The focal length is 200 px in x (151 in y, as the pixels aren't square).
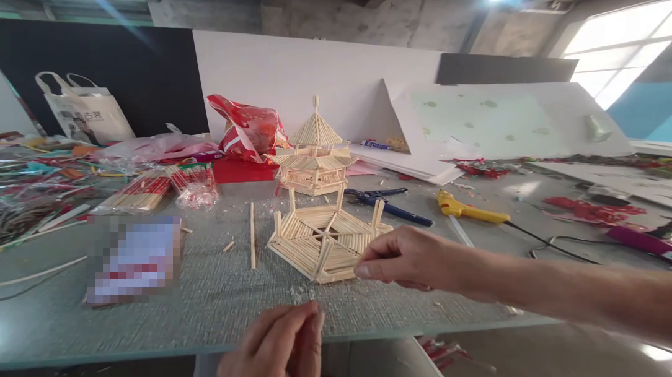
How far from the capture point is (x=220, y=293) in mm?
234

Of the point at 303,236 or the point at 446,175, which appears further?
the point at 446,175

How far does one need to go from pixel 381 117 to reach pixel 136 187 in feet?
3.462

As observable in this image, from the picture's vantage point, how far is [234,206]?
404mm

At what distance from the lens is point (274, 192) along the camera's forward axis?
18.75 inches

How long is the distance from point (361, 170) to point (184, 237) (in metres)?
0.554

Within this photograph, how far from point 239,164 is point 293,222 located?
39.7 cm

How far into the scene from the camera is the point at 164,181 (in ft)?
1.376

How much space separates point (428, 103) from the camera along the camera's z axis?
99.2 cm

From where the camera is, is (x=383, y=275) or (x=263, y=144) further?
(x=263, y=144)

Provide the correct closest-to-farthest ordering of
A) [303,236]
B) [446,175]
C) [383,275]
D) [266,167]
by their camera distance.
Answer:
[383,275] → [303,236] → [266,167] → [446,175]

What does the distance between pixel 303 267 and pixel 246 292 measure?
0.080 meters

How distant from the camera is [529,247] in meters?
0.427

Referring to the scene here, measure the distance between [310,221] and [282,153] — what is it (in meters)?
0.270

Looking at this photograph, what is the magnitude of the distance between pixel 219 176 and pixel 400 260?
1.732 feet

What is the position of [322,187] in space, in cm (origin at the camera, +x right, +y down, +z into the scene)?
(-3.5, -0.5, 47.1)

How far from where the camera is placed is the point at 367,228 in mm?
384

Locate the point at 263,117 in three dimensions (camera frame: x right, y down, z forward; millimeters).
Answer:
(-275, -363, 679)

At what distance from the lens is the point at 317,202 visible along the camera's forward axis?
0.459 meters

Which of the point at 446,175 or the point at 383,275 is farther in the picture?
the point at 446,175

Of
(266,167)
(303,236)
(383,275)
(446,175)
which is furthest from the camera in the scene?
(446,175)

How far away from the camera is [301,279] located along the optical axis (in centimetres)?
27.4

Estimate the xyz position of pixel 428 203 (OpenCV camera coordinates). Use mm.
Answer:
(214, 43, 532)
